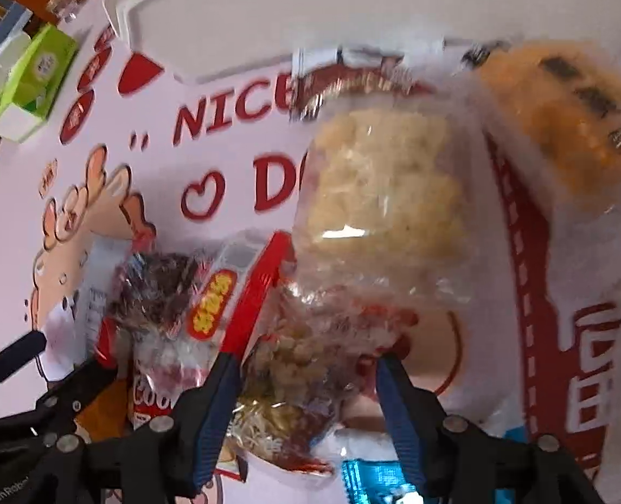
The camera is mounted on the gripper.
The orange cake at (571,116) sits eighty-one millimetres from the camera.
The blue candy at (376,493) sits one hundred three millimetres from the camera.
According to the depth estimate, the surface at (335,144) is one hundred twenty-seven millimetres from the camera.
